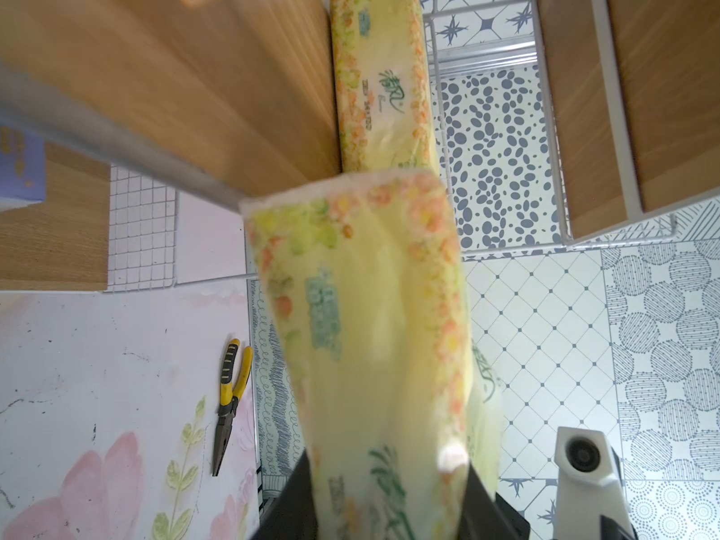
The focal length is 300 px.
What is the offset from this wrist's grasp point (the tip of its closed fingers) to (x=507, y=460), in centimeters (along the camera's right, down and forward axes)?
(24.6, 25.6, 41.1)

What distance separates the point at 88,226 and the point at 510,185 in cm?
56.3

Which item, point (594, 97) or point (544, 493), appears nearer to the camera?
point (594, 97)

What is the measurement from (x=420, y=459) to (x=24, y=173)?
0.256 m

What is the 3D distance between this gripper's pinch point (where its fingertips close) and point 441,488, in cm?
3.7

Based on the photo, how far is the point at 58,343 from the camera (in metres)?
0.265

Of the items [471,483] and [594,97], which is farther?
[594,97]

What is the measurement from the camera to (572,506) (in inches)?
7.97

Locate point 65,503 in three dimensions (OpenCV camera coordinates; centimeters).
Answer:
(-23.2, 17.3, 26.3)

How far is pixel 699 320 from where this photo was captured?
44.4 cm

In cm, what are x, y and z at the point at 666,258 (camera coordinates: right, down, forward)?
(50.0, -1.8, 45.6)

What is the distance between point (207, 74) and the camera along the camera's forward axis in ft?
0.219

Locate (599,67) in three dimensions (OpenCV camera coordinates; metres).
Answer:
(0.138, -0.109, 0.161)

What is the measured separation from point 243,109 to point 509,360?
54.9cm

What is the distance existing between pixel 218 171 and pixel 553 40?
26.3 centimetres

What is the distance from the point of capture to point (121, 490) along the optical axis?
12.06 inches

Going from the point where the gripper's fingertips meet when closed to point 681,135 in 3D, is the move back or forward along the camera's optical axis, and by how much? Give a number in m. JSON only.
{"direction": "forward", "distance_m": 0.020}

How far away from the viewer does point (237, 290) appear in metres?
0.506

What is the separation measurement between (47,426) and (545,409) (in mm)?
613

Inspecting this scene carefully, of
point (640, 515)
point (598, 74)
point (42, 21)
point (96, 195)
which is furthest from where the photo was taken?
point (640, 515)

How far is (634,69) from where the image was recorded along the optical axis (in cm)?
13.8

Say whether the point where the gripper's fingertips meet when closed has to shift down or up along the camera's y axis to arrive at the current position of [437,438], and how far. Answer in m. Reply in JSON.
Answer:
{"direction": "up", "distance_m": 0.016}

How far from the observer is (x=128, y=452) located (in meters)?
0.316

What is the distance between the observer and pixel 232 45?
7.5cm

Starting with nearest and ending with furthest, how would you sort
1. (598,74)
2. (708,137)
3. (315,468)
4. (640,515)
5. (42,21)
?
(42,21)
(315,468)
(708,137)
(598,74)
(640,515)

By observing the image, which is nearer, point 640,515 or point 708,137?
point 708,137
